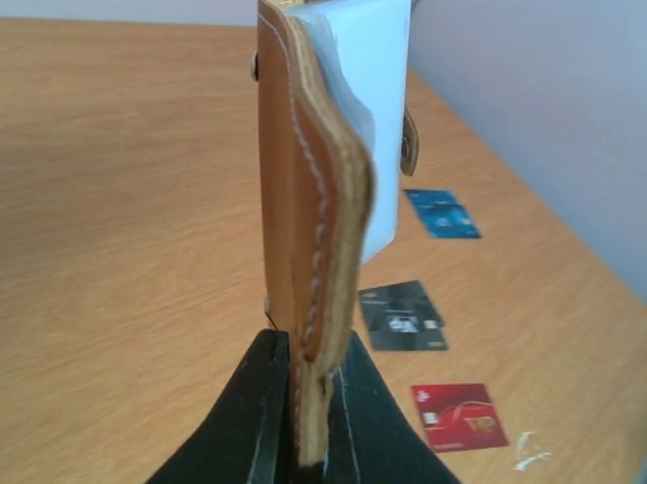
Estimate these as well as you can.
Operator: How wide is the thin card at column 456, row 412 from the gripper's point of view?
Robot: Looks like 5.2 cm.
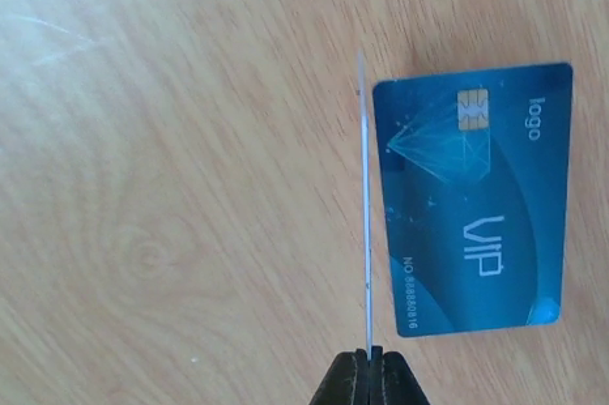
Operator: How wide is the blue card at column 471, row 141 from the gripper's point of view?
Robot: Looks like 5.3 cm.
